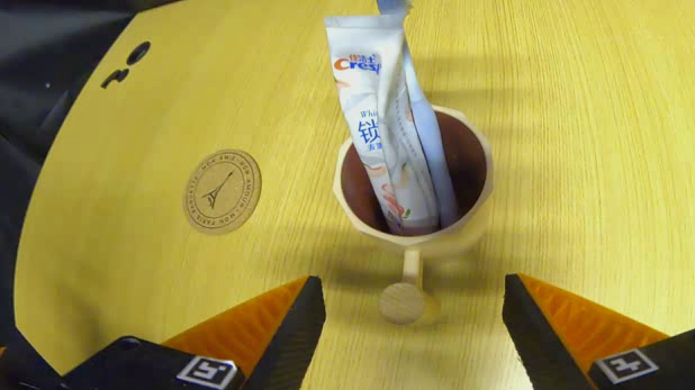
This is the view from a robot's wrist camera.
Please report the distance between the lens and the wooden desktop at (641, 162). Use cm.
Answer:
20.5 cm
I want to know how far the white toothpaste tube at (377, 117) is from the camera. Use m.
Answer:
0.156 m
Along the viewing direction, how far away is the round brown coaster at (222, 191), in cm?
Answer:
32.9 cm
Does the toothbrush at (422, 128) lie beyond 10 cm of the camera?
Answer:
Yes
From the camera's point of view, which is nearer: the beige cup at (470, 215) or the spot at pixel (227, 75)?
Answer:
The beige cup at (470, 215)
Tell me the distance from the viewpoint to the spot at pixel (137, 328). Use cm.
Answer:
31.2 cm
